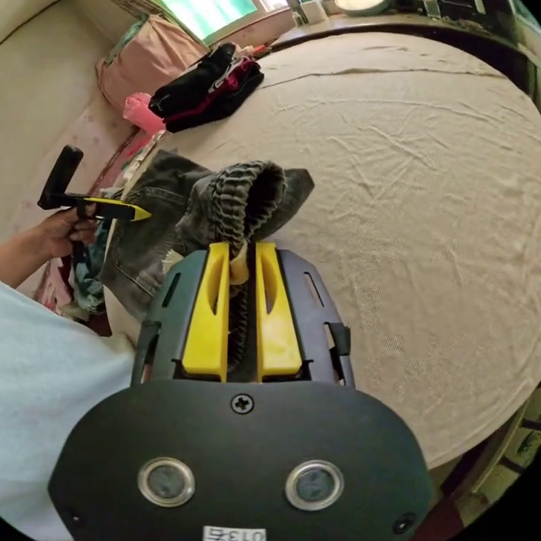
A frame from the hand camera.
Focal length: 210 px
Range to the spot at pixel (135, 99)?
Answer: ~64.0 centimetres
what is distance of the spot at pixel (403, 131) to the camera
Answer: ~23.6 centimetres
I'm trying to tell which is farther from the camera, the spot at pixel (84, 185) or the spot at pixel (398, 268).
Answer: The spot at pixel (84, 185)
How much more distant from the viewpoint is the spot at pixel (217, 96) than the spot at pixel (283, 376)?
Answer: ~35.8 centimetres
